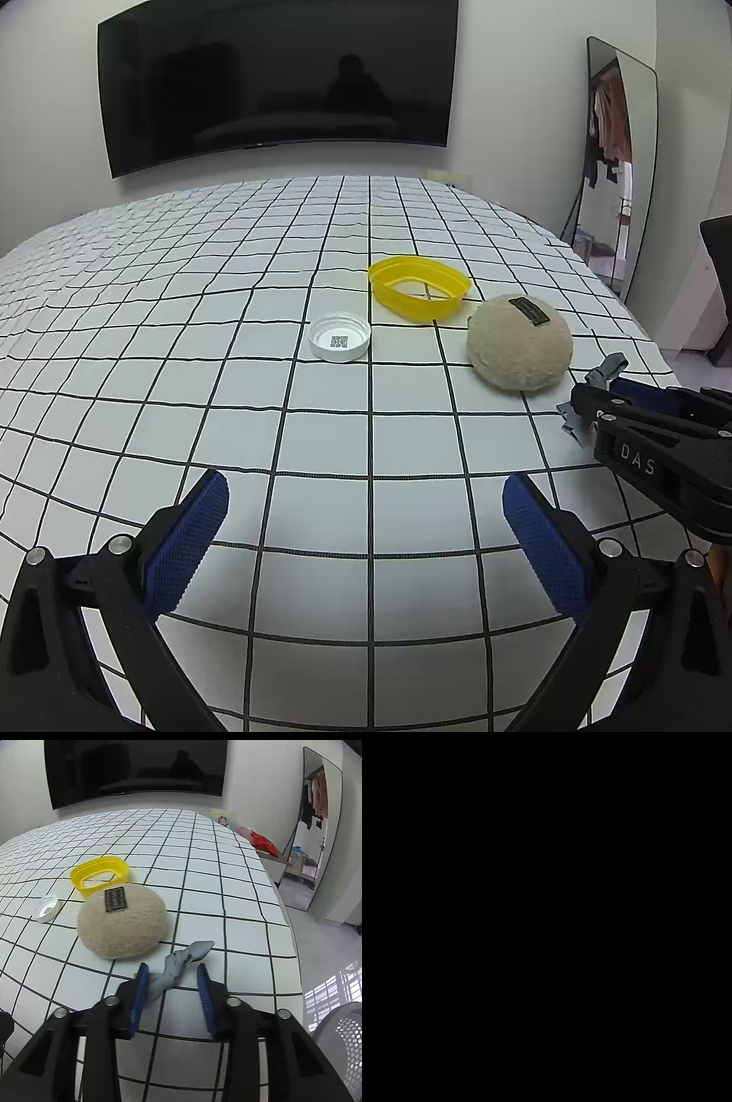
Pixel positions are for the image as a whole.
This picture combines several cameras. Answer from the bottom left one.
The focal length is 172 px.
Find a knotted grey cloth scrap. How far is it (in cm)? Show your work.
Location: (181, 962)
Edges: (164, 958), (182, 977)
Apparent size = √((182 − 164)² + (977 − 958)²) = 26 px
Physical size ≈ 2.0 cm
Distance = focal length × physical size ÷ apparent size = 172 × 2.0 ÷ 26 = 13.2 cm
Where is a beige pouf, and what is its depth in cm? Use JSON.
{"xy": [122, 922], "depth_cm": 11.6}
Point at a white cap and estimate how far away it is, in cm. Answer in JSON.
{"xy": [46, 908], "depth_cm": 17.4}
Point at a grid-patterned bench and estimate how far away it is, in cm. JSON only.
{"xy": [227, 885], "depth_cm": 20.3}
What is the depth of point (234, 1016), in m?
0.067
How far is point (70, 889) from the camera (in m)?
0.196
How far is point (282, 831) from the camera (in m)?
0.989
